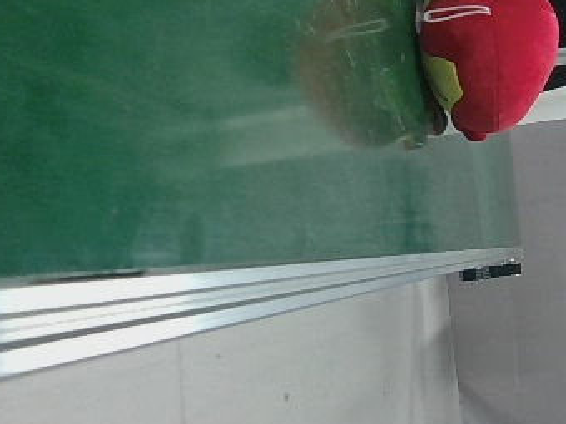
Say the depth of the point at column 337, row 369.
0.953 m
Say the depth of the point at column 400, row 341.
1.248 m
Say the depth of the point at column 62, row 258.
0.177 m
Say the depth of the point at column 95, row 29.
0.194 m
Say the depth of the point at column 526, row 398.
1.621 m
